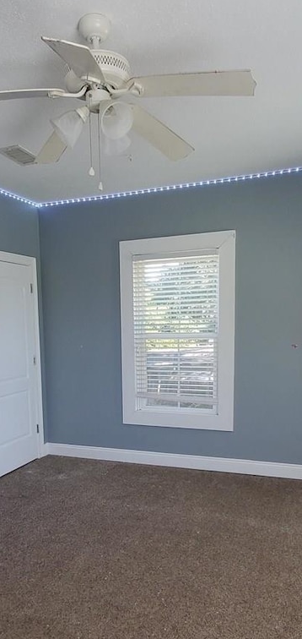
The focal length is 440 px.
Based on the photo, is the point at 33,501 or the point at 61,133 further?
the point at 33,501

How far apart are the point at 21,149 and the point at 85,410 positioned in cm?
247

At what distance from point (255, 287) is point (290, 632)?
106 inches

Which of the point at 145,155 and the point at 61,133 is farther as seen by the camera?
the point at 145,155

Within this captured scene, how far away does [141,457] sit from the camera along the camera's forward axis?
423 cm

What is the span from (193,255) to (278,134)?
48.5 inches

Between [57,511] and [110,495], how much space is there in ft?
1.55

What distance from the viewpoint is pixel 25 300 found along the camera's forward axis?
4.34 metres

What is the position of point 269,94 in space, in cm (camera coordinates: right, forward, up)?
(61, 256, 114)

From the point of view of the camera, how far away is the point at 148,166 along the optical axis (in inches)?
139

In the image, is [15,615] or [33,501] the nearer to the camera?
[15,615]

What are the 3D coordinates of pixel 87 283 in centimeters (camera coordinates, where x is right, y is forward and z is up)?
(-64, 444, 32)

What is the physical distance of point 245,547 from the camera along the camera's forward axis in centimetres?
259

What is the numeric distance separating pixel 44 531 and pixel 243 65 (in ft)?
9.58

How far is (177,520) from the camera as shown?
117 inches

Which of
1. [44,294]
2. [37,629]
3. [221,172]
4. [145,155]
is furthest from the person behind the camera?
[44,294]

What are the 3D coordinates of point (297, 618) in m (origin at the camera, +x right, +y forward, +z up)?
(0.71, 1.93, -1.44)

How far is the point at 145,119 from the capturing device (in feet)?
6.72

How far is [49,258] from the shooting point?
4584mm

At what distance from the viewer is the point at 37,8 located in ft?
6.03

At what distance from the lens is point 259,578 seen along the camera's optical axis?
226cm

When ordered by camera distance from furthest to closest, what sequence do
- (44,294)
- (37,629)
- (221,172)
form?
(44,294) → (221,172) → (37,629)

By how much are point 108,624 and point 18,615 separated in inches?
17.9
